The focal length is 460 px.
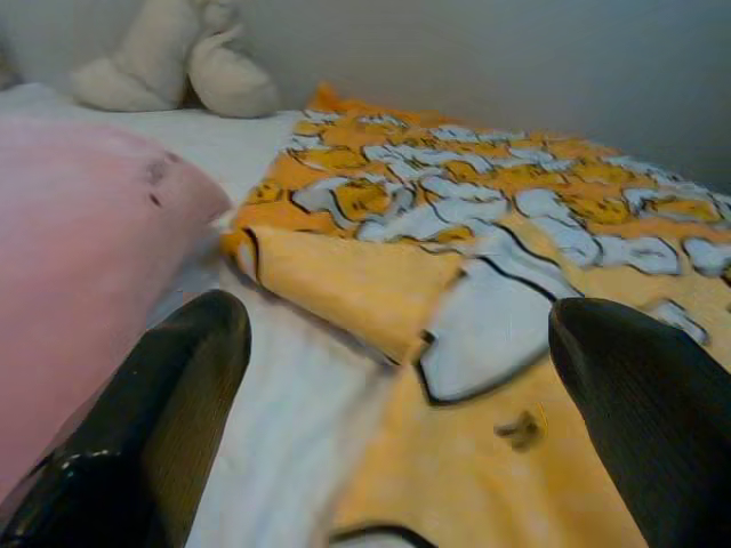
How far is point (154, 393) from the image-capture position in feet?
0.206

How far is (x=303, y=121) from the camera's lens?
3.394 ft

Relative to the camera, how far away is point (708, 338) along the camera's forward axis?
0.383m

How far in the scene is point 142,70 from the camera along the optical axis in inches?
40.99

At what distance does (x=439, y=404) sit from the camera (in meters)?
0.259

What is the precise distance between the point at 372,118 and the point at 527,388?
97.0cm

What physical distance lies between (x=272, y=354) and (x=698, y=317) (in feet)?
1.204

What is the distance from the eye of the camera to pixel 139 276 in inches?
11.30

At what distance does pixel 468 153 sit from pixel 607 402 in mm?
883

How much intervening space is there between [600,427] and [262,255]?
1.139 ft

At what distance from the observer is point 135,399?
0.062 metres

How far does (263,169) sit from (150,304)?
1.562 ft

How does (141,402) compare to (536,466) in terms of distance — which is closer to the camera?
(141,402)

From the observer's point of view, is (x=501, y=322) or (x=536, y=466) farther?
(x=501, y=322)

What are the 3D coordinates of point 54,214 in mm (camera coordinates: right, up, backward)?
(-181, 34, -269)

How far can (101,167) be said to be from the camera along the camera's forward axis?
33.0 centimetres

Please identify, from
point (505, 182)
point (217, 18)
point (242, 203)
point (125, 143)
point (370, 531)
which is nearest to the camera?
point (370, 531)

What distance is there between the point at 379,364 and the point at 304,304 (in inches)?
3.14

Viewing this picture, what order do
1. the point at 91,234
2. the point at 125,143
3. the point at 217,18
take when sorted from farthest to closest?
1. the point at 217,18
2. the point at 125,143
3. the point at 91,234

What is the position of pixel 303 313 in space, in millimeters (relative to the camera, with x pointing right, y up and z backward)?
(-51, -35, -385)

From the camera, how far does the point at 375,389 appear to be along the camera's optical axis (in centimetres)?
31.5

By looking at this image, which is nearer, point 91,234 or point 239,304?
point 239,304

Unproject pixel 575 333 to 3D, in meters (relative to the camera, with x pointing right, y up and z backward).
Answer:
(0.042, -0.012, -0.093)
